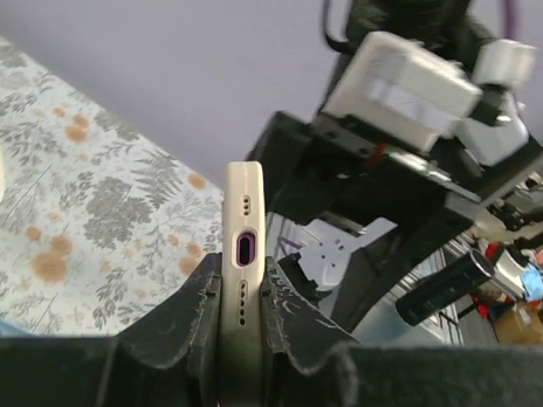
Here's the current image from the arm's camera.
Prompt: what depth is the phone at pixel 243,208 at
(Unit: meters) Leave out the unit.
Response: 0.129

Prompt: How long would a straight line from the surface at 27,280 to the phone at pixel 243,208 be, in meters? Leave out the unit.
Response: 0.520

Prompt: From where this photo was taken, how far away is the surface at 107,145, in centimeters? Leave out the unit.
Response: 79.9

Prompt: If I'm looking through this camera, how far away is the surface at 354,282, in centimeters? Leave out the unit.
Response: 29.1

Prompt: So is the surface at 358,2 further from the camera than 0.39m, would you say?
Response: Nope

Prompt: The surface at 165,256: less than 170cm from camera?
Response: Yep

